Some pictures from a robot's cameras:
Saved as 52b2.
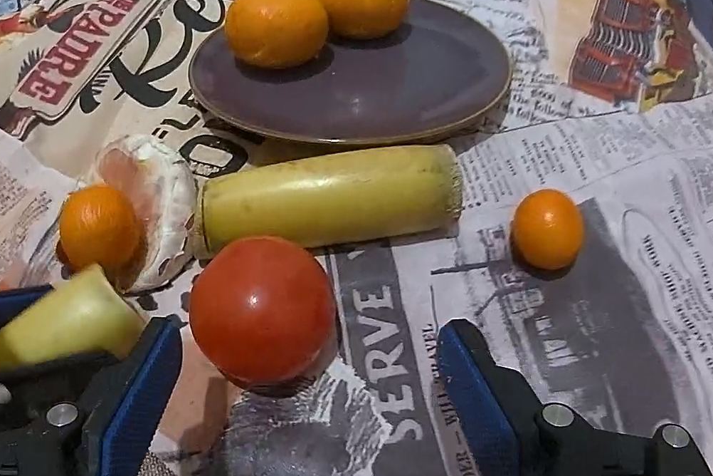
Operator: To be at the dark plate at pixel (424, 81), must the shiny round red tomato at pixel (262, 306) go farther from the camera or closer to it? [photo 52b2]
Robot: farther
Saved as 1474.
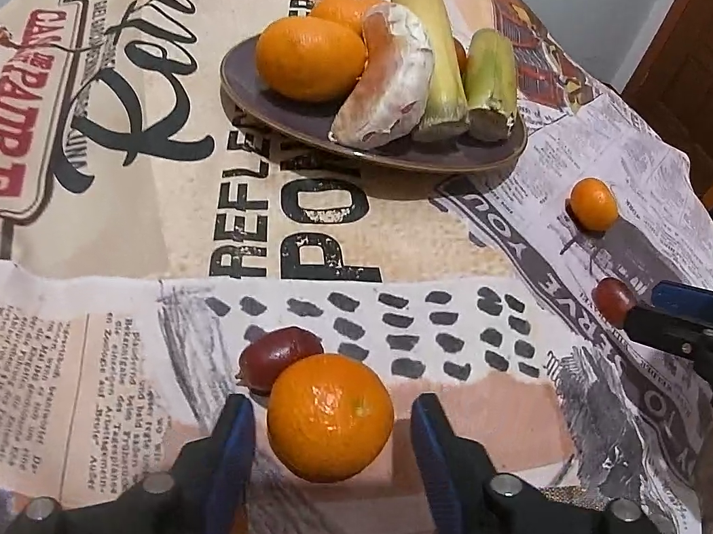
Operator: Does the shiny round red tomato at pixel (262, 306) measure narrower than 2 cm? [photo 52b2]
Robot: no
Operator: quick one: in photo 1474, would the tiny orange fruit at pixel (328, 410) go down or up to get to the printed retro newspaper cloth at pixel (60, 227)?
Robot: up
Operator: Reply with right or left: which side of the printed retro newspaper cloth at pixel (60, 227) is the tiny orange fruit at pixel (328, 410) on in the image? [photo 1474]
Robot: right
